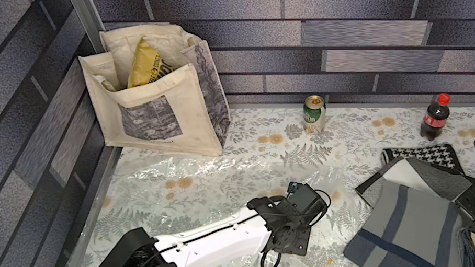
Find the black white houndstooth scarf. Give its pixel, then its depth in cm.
(444, 155), 105.9 cm
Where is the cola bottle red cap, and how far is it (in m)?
(433, 124), 1.092 m
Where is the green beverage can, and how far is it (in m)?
(315, 105), 1.088 m
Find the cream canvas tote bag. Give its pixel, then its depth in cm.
(184, 111), 100.8 cm
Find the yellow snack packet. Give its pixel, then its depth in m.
(146, 66), 0.997 m
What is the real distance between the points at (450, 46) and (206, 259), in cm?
94.8
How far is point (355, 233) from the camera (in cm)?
94.0
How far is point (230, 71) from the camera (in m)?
1.17
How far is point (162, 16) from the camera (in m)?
1.03
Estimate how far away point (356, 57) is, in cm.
113.9
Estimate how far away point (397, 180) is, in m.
0.99
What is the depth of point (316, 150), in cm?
112.9
